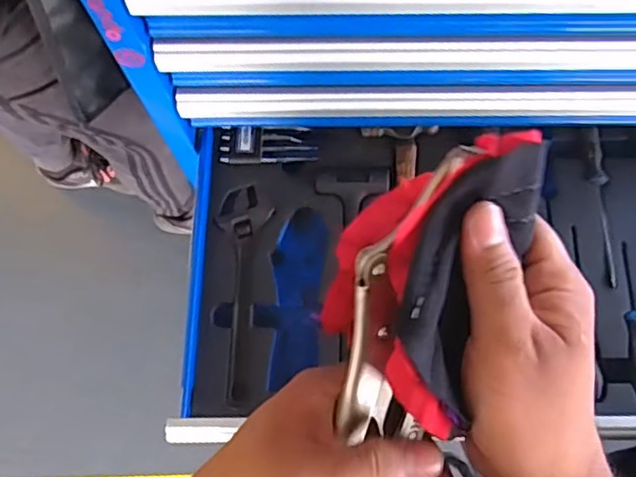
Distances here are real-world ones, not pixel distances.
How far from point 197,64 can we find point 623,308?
53.0cm

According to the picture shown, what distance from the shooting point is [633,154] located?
73.5 cm

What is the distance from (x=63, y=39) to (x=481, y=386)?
65.6cm

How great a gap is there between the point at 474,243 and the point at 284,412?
11.5cm

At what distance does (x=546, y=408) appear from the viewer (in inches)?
9.69

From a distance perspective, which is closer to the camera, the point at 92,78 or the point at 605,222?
the point at 605,222

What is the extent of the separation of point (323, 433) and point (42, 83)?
2.213 feet

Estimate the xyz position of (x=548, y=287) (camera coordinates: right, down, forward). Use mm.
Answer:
(100, 21, 263)

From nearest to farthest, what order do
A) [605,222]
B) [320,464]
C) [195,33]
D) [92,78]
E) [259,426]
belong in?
[320,464] < [259,426] < [195,33] < [605,222] < [92,78]

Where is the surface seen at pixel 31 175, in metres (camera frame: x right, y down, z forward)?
(-0.756, -0.167, 1.681)

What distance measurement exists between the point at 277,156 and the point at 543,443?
1.863 ft

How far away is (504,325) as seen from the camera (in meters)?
0.246

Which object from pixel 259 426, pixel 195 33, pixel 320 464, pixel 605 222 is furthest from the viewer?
pixel 605 222

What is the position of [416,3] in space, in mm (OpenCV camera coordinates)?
(96, -228, 595)

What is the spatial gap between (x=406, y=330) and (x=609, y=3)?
453 millimetres

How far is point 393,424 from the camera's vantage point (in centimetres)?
29.1

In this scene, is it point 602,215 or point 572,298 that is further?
point 602,215

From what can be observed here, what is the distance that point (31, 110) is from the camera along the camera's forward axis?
2.685ft

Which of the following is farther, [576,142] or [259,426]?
[576,142]

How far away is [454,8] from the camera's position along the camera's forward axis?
23.27 inches

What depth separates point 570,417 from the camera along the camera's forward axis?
0.249 m

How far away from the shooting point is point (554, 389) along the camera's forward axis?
0.246 meters

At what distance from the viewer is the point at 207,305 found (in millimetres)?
706
